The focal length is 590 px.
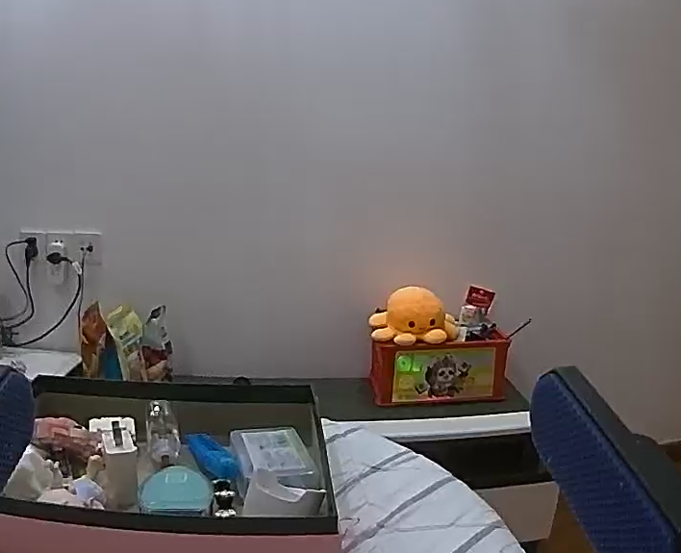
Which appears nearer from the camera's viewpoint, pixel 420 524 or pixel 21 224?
pixel 420 524

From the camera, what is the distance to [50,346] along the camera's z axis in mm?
1529

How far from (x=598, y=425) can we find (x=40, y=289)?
1653mm

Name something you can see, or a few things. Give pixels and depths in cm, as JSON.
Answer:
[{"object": "pink-sided box", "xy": [157, 550], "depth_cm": 33.1}, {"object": "orange plush toy", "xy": [412, 312], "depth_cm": 139.6}]

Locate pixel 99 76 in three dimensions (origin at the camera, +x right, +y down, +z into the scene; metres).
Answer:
(-0.642, -0.528, 1.428)

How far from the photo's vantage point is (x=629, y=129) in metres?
1.568

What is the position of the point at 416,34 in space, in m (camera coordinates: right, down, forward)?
(0.214, -0.636, 1.478)

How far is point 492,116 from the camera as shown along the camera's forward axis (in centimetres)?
153.1

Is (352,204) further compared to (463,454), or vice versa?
(352,204)

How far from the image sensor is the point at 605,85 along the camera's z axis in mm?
1541

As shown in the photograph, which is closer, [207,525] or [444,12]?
[207,525]

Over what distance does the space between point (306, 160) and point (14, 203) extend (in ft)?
2.707

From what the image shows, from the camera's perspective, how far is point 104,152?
146.5cm

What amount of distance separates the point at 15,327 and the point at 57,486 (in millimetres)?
1319

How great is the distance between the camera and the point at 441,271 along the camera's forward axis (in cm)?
159.2

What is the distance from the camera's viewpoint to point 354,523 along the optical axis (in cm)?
42.5

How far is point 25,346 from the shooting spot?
1.523 metres

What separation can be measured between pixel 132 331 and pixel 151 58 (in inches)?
28.12
